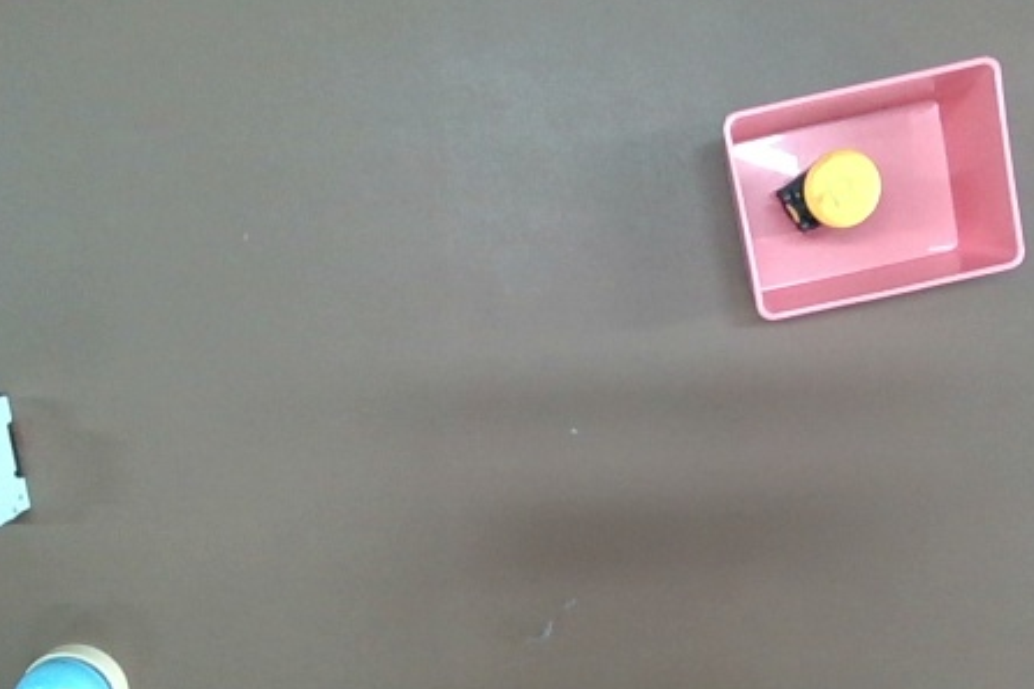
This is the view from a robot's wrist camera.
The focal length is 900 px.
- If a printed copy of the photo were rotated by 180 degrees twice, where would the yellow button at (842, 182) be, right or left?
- right
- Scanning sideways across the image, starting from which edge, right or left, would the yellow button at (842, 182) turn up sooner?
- right
